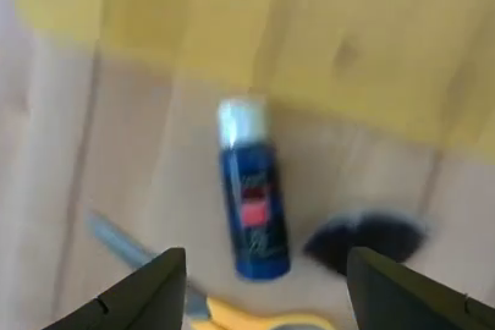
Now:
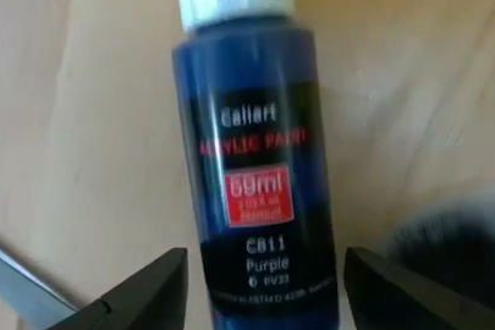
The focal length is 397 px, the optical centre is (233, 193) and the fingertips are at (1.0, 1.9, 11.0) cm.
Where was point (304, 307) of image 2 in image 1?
[276, 257]
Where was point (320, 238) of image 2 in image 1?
[279, 228]
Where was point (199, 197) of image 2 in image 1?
[229, 213]
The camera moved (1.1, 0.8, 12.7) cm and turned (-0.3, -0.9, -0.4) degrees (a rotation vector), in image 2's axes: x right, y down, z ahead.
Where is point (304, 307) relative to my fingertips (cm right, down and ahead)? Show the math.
Same point in image 1: (276, 257)
Lens distortion: small
Corrected for the turn = (276, 257) rotated by (0.3, 0.9, 0.4) degrees = (282, 255)
Parallax in y = 255 - 307 = -52 px
Pixels from centre = 255 - 193 = 62 px
Depth = (focal length × move down - pixels from centre × move ahead) / parallax = (397 × 0.8 - 62 × 12.7) / (-52) = (317.6 - 787.4) / (-52) = -469.8 / (-52) = 9.0 cm
Right of the camera = (x - centre x) × depth / focal length = (304 - 233) × 9.0 / 397 = 1.6 cm
Down from the camera = (y - centre y) × depth / focal length = (307 - 193) × 9.0 / 397 = 2.6 cm
From the fingertips = (right, down, depth) - fingertips = (1.6, 2.6, 9.0) - (1.0, 1.9, 11.0) = (0.6, 0.7, -2.0) cm
Between the fingers? yes
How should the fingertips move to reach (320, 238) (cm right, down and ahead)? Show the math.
Same point in image 1: (279, 228)
Lens distortion: small, but the parallax is too slight for a reliable depth
Estimated depth ≈ 9.2 cm
Right of the camera = (x - centre x) × depth / focal length = (320 - 233) × 9.2 / 397 = 2.0 cm
Down from the camera = (y - centre y) × depth / focal length = (238 - 193) × 9.2 / 397 = 1.0 cm
From the fingertips = (right, down, depth) - fingertips = (2.0, 1.0, 9.2) - (1.0, 1.9, 11.0) = (1.0, -0.9, -1.8) cm
Between the fingers? maybe
